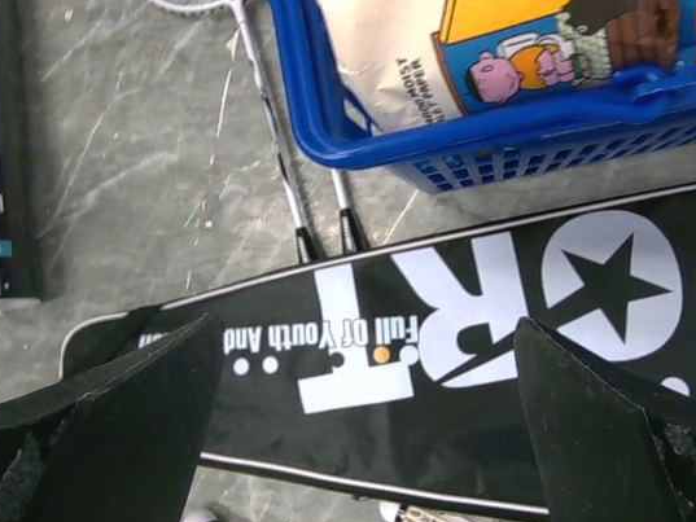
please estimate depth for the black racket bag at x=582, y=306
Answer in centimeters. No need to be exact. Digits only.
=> 34
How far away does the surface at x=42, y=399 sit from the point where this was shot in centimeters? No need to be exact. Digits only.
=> 9
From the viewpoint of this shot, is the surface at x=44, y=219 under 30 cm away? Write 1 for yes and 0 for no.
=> 0
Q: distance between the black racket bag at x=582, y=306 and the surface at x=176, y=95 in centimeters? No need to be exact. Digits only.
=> 38
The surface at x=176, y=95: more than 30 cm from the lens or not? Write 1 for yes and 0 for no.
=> 1
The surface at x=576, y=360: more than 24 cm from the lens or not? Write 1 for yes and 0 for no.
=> 0
